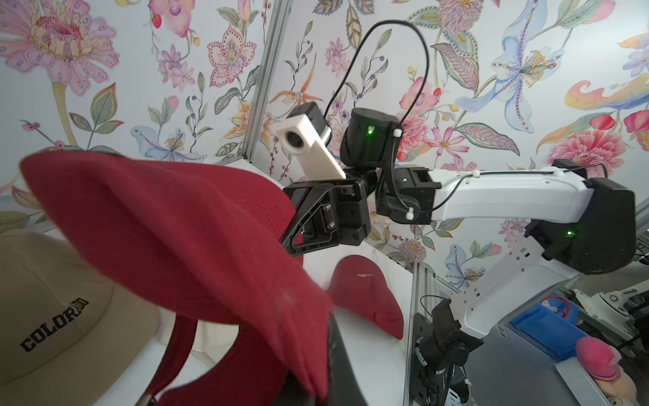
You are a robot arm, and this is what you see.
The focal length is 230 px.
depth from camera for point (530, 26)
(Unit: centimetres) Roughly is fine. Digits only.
50
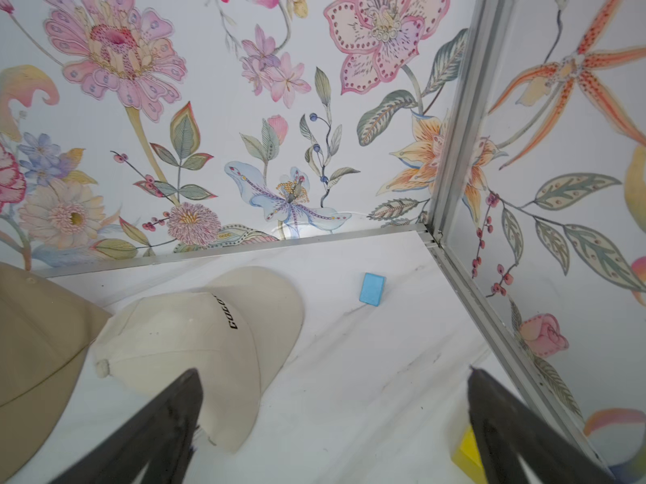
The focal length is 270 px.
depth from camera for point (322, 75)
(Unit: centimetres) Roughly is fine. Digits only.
39
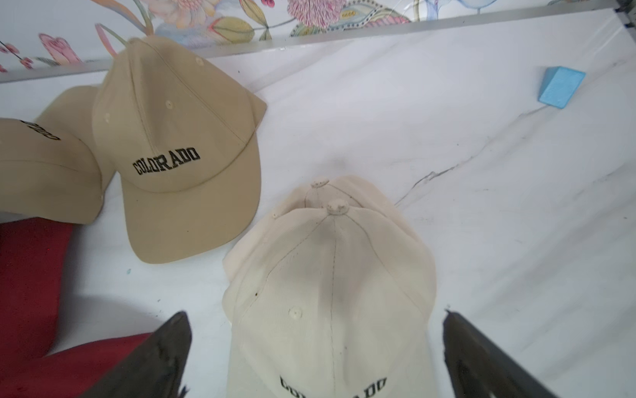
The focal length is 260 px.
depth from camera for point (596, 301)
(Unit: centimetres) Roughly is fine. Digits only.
25
